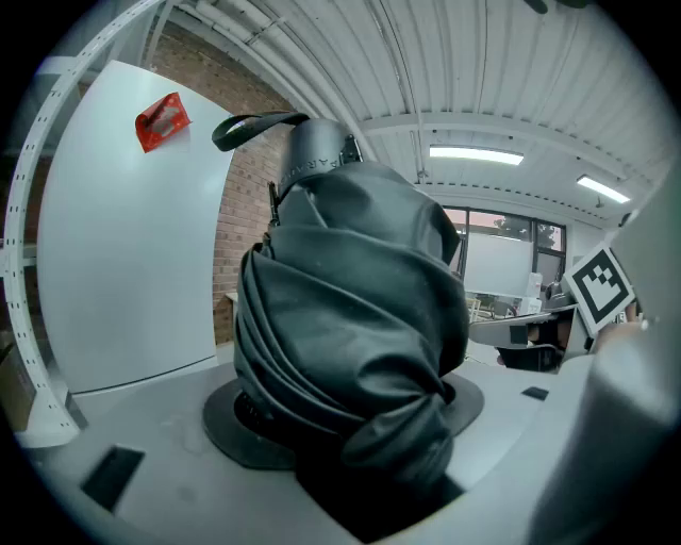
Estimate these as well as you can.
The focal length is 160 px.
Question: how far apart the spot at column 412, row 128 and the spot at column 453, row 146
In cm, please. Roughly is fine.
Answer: About 54 cm apart.

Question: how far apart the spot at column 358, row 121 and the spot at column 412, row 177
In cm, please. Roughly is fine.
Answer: About 180 cm apart.

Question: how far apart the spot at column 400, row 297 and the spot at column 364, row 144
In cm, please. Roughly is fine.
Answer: About 226 cm apart.

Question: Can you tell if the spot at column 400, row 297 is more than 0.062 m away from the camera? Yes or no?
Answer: yes

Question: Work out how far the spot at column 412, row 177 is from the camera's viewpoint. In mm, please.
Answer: 2964 mm.

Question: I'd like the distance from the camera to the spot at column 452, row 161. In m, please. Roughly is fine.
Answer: Looks like 2.07 m.

